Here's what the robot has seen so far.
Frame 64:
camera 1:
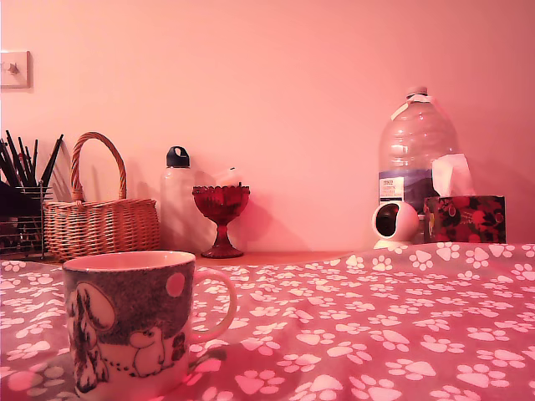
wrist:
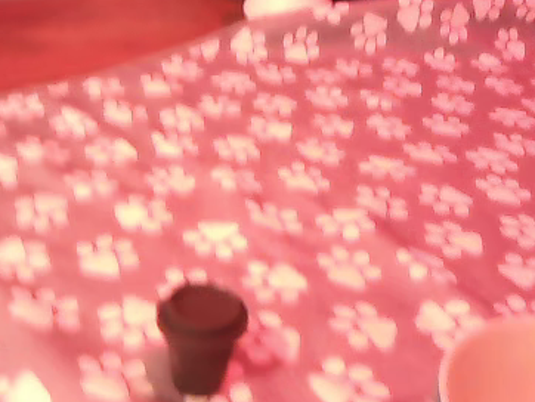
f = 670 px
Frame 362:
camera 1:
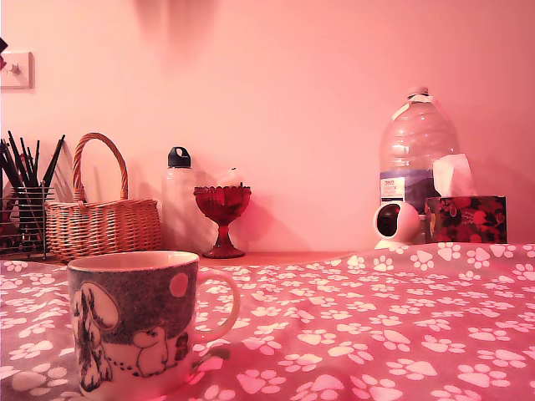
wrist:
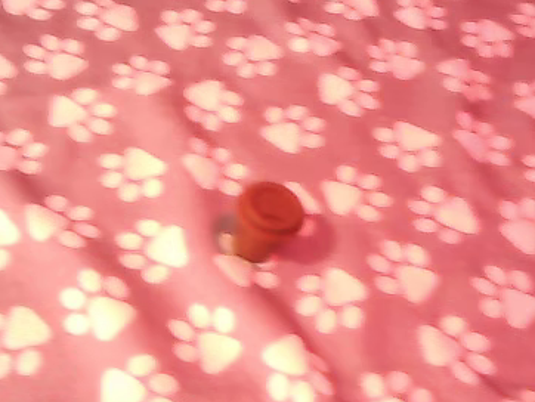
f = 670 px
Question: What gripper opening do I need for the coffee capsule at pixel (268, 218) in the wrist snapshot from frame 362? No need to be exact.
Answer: 4 centimetres

